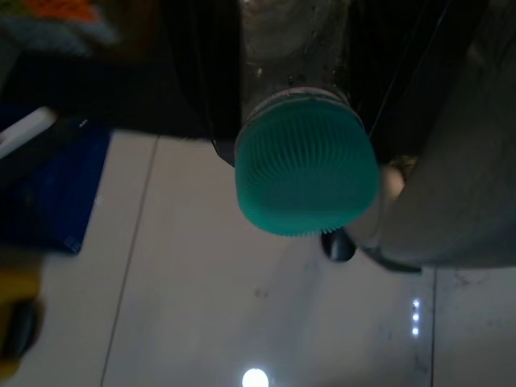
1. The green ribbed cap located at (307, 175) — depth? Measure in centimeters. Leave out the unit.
6.2
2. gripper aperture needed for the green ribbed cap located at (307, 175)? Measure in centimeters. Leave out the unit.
2.9
